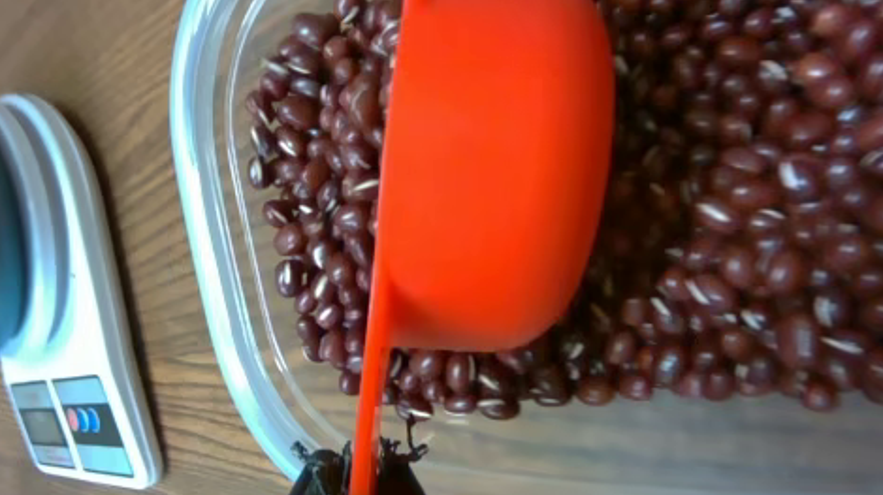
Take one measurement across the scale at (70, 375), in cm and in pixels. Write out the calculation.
Actual span ≈ 21.5 cm
Opposite edges: (7, 94), (97, 483)
Apparent span = √((97 − 7)² + (483 − 94)²) = 399 px
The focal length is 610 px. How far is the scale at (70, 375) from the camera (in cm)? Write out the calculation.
Distance = focal length × actual span / apparent span = 610 × 21.5 / 399 = 32.9 cm
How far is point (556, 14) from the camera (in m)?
0.087
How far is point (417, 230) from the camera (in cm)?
8.7
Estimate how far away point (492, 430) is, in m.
0.178
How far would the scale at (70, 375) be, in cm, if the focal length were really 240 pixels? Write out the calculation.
Distance = focal length × actual span / apparent span = 240 × 21.5 / 399 = 12.9 cm
